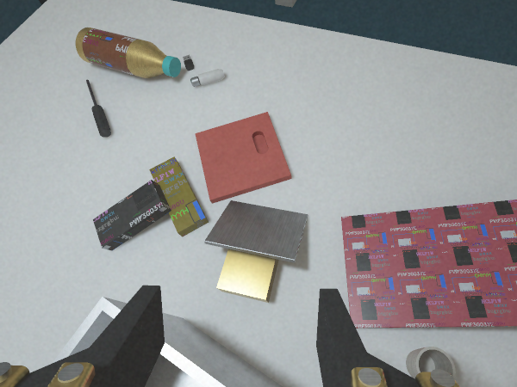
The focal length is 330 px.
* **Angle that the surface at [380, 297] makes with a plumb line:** 79°
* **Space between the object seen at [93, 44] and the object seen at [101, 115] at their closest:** 3.0 cm
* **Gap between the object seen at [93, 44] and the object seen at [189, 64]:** 1.6 cm
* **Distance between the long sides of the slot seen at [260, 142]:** 1.7 cm
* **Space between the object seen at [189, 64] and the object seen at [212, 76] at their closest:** 3.0 cm
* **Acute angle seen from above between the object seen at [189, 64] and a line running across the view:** 71°
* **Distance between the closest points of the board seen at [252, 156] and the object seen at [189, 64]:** 14.0 cm
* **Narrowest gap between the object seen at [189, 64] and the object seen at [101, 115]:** 14.7 cm
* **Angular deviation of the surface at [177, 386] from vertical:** 90°
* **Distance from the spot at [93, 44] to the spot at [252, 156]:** 33.0 cm
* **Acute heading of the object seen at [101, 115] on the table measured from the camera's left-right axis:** 63°
